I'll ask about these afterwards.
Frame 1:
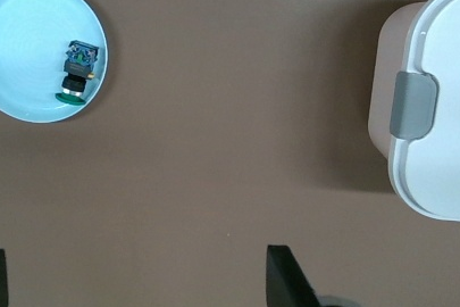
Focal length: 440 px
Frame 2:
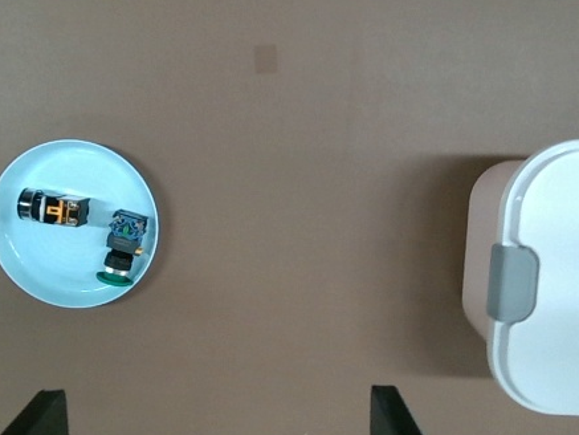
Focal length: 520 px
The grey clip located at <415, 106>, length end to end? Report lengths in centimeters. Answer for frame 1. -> Around 6.2 cm long.
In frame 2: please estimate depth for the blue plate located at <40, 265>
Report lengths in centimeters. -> It's roughly 57.9 cm from the lens.
